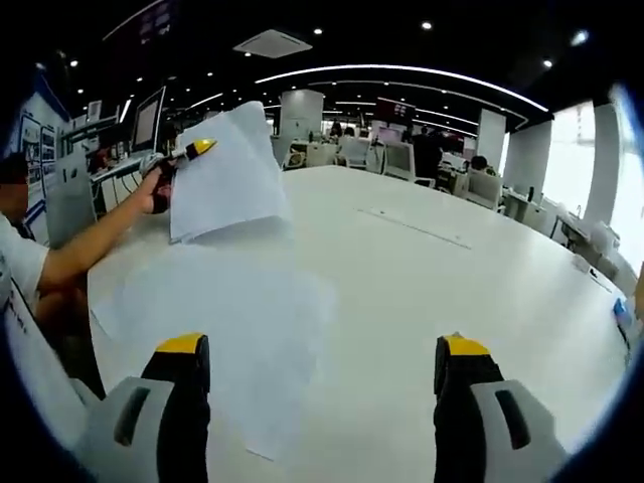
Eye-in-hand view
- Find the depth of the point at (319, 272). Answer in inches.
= 11.0
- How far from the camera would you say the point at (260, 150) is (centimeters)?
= 38.2
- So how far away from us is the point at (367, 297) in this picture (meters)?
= 0.242
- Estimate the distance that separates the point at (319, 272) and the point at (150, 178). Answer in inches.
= 15.3
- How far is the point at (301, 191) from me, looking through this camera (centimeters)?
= 61.5
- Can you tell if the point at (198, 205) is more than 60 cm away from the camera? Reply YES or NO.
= NO
